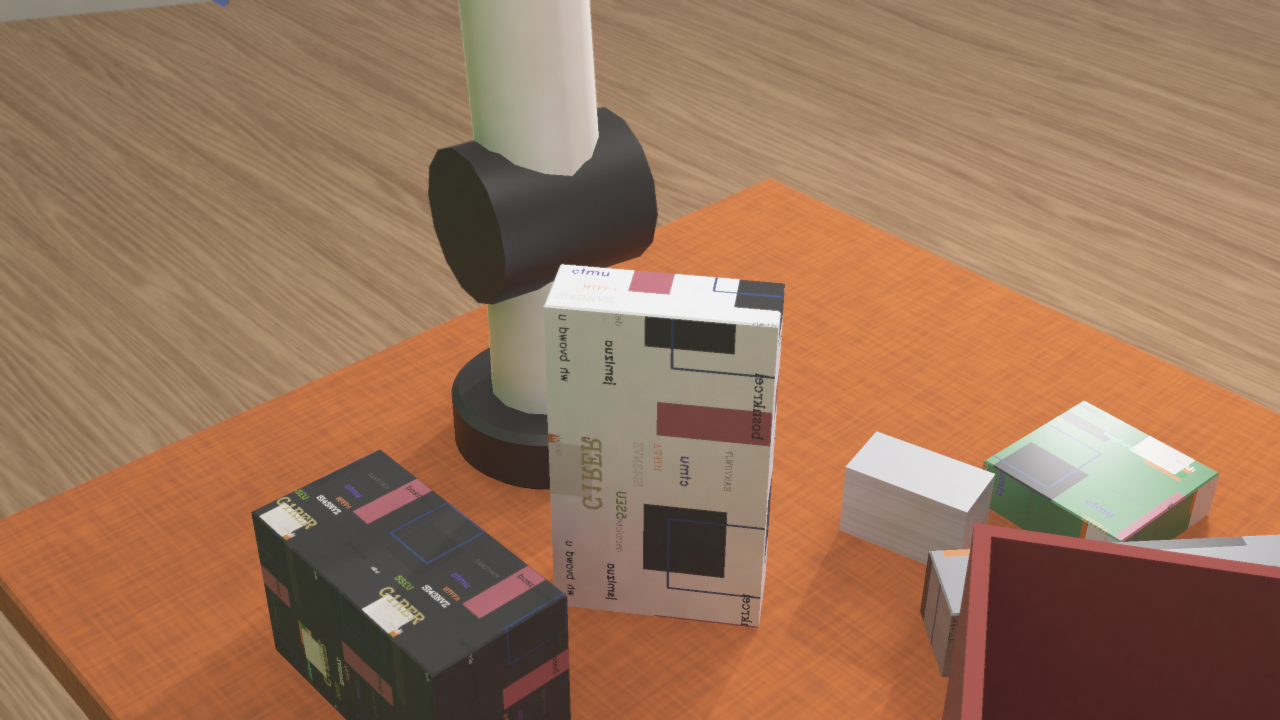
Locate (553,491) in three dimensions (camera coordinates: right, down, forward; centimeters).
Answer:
(-3.8, 5.8, 66.6)

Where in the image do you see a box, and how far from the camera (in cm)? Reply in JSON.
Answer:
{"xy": [408, 603], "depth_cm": 58.7}

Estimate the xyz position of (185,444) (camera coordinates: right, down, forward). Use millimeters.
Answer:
(-243, 45, 807)

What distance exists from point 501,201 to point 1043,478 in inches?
11.71

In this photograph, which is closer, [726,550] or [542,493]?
[726,550]

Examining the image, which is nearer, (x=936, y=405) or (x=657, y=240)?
(x=936, y=405)

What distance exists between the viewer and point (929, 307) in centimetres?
92.6

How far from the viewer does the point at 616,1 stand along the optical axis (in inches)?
150.60

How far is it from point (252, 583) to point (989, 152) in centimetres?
261.6

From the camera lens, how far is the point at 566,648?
0.607 m

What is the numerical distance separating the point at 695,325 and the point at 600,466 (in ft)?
0.283

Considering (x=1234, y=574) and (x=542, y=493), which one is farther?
(x=542, y=493)

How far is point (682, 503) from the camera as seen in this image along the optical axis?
658 millimetres

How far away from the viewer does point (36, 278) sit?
2.674 meters

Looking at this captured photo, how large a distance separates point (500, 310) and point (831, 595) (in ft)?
0.695

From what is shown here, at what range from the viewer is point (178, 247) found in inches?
108.98

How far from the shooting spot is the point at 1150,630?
570mm

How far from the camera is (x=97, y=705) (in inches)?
25.89
